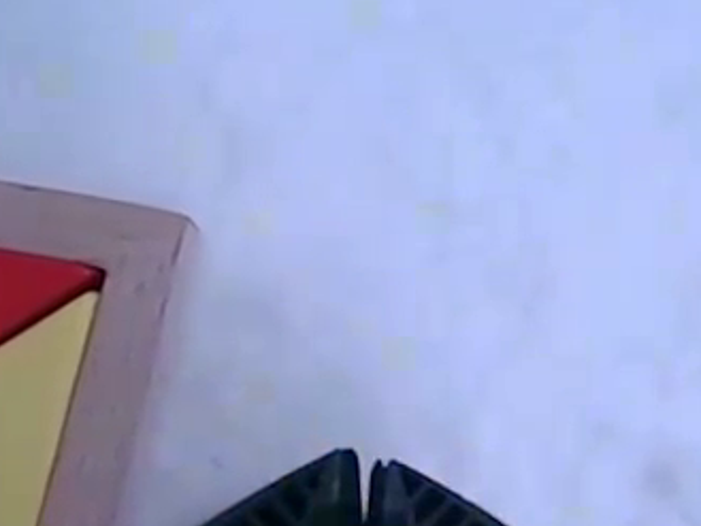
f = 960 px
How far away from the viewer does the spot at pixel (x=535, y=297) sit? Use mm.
Approximately 141 mm.
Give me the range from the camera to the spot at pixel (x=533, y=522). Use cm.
Approximately 13.2 cm.
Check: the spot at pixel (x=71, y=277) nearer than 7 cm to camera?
No.
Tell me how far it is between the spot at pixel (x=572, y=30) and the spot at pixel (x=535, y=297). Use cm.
Approximately 4.3 cm.
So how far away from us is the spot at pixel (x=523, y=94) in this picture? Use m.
Approximately 0.149 m.
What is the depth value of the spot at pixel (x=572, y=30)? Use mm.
Approximately 152 mm.
